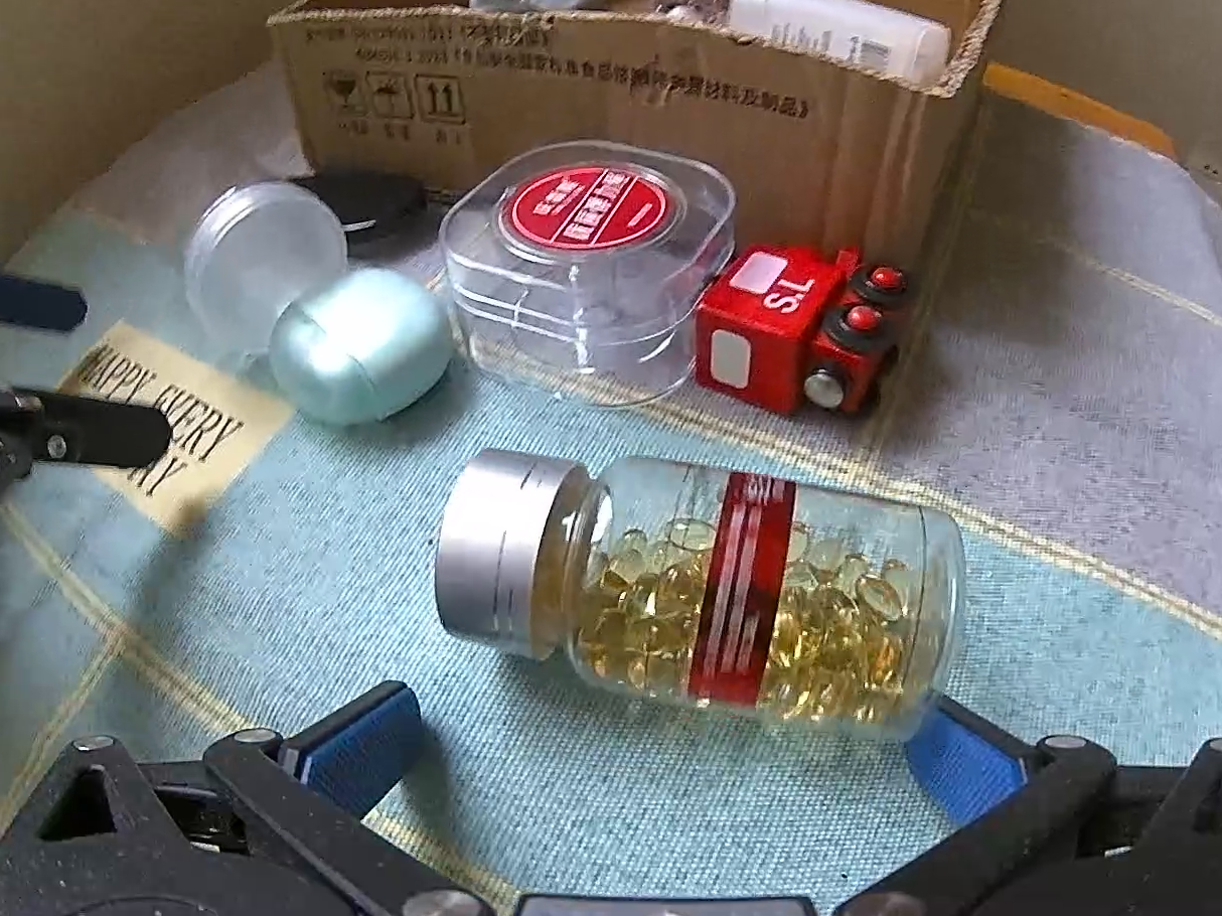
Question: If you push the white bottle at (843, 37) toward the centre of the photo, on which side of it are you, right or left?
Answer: right

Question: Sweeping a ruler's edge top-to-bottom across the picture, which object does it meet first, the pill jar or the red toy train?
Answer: the red toy train

